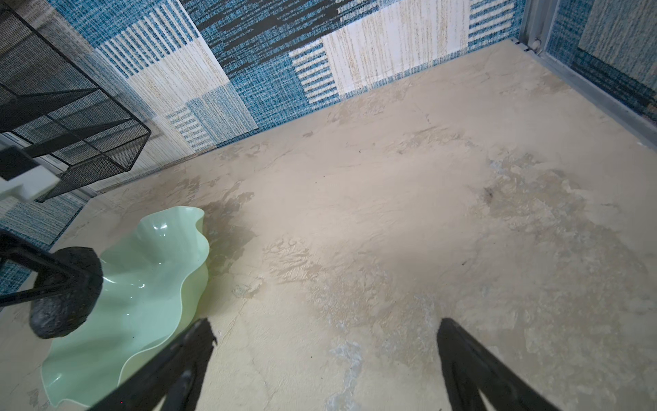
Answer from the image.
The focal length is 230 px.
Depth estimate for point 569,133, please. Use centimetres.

26.2 centimetres.

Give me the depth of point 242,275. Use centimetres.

31.6 centimetres.

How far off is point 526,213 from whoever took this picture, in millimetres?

230 millimetres.

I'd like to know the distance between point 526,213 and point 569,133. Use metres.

0.118 metres.

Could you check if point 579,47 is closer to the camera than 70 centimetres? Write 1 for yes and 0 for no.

1

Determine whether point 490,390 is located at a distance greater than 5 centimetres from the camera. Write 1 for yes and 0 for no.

1

